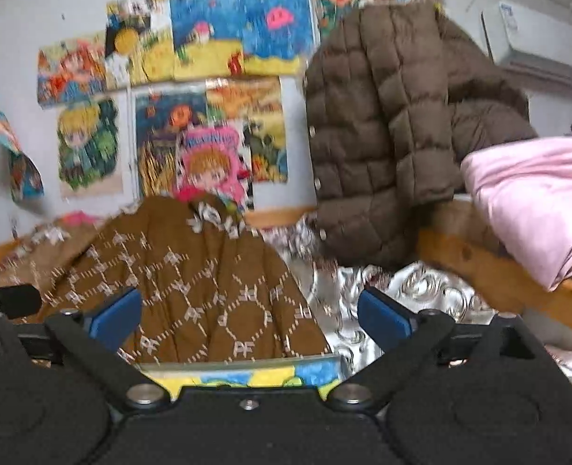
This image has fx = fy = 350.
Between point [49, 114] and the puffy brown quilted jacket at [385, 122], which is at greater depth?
Point [49, 114]
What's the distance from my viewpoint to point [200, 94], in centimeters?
108.9 centimeters
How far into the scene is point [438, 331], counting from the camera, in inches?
3.3 inches
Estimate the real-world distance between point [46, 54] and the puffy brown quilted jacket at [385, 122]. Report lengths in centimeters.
119.5 centimeters
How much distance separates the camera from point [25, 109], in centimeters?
95.6 centimeters
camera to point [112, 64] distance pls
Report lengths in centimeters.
101.2 centimeters
